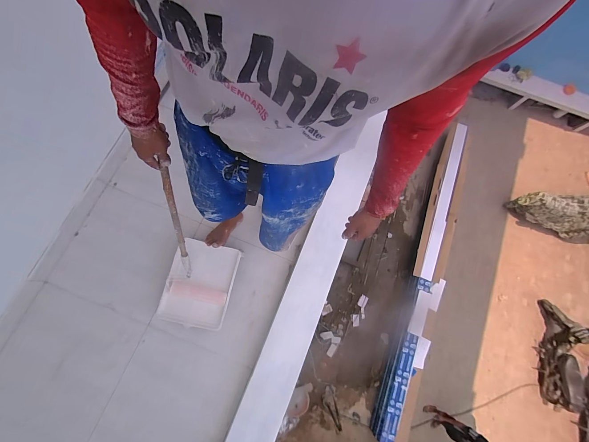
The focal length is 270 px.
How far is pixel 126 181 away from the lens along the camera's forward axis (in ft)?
4.363

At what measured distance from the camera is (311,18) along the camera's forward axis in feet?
0.591

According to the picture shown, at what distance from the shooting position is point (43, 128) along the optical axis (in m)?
0.977

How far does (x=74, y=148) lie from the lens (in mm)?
1100

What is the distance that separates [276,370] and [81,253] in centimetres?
101.6

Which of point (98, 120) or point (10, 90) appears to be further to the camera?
point (98, 120)

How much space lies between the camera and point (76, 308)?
1194 millimetres

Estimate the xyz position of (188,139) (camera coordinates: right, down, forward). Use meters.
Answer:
(-0.218, -0.167, 0.553)

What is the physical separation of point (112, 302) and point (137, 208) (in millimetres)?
455

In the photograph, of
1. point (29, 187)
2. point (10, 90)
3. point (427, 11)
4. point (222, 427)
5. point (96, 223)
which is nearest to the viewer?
point (427, 11)

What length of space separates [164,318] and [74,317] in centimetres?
43.9

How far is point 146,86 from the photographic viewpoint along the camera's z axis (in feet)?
1.519

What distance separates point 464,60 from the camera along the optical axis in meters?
0.216

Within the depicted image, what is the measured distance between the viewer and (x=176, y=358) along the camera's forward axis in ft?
3.665

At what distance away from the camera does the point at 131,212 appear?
1.335 metres

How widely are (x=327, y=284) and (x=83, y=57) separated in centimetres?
133.6

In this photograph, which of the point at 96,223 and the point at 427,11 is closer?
the point at 427,11

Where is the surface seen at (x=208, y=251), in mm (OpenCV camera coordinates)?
(-383, 137, 1191)

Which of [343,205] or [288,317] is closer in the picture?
[288,317]

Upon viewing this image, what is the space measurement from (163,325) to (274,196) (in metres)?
0.926

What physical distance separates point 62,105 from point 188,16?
3.830 ft

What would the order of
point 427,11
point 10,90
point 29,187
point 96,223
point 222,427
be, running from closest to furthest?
point 427,11 → point 10,90 → point 29,187 → point 222,427 → point 96,223

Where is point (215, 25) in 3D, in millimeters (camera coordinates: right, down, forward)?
(-62, -153, 209)
